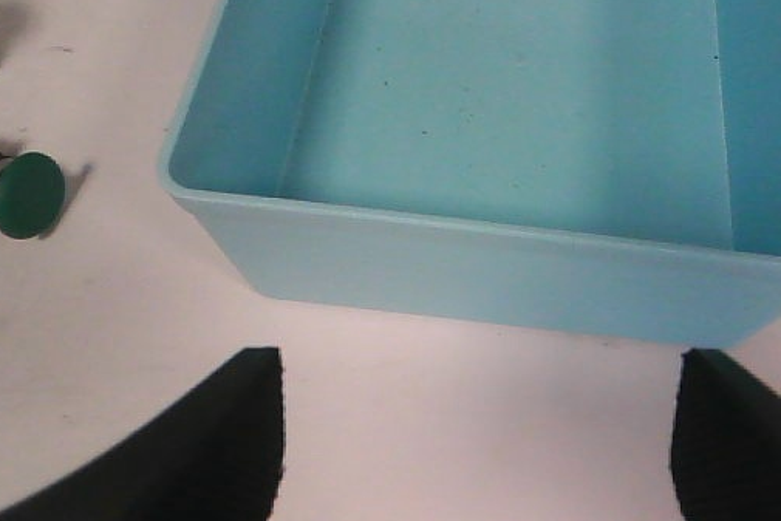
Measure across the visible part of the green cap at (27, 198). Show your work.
Real span ≈ 3.6 cm
Edges: (27, 153), (27, 237)
Span in pixels = 237 - 153 = 84 px
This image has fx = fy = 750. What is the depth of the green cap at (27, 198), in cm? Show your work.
Distance = focal length · real span / span in pixels = 750 · 3.6 / 84 = 32.1 cm
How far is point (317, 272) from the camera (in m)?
0.295
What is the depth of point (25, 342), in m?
0.318
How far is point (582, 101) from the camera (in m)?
0.390
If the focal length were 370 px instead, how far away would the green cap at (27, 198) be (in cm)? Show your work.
Distance = focal length · real span / span in pixels = 370 · 3.6 / 84 = 15.9 cm
